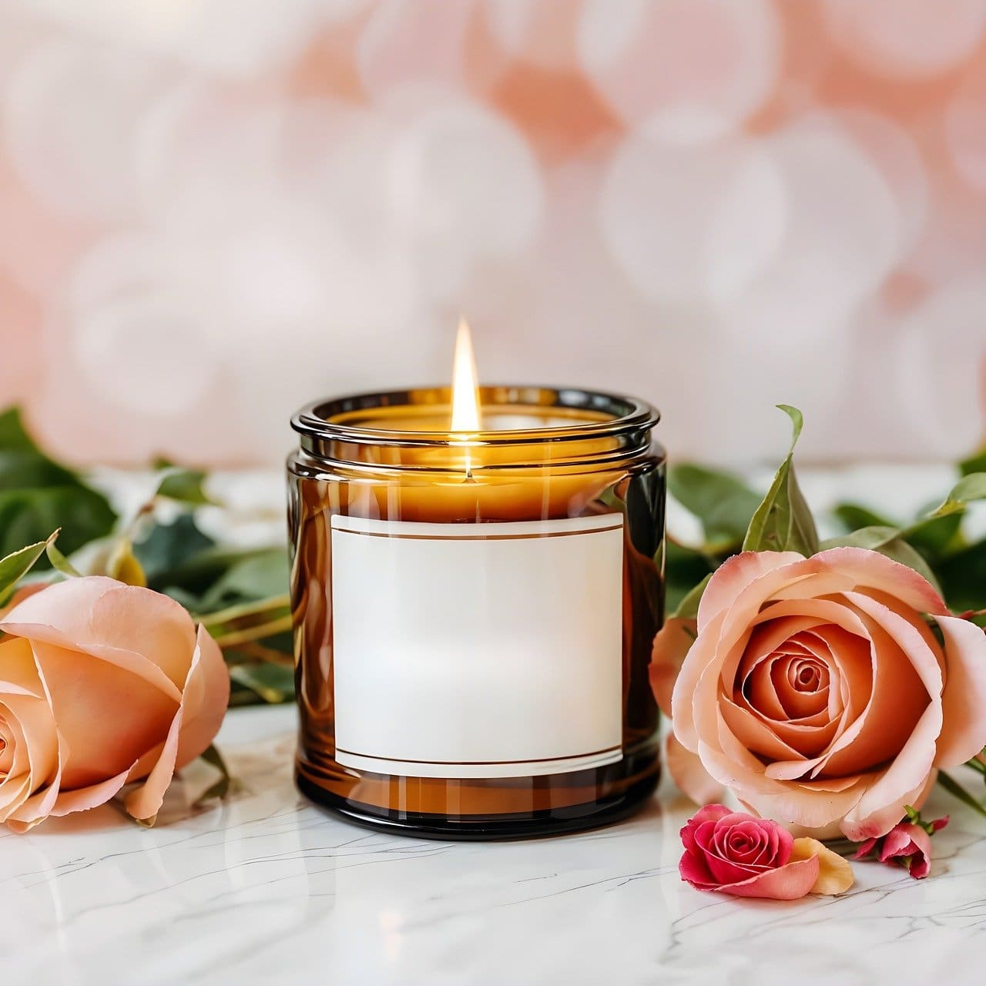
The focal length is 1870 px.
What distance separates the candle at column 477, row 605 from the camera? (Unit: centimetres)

38.0 cm

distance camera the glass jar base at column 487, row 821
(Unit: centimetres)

39.0 cm

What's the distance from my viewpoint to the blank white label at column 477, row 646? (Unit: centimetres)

38.2 cm

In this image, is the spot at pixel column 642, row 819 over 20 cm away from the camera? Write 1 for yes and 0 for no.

1

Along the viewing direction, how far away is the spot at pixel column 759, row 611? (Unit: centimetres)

38.0 cm

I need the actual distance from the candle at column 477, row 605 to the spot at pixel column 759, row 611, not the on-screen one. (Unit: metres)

0.057 m

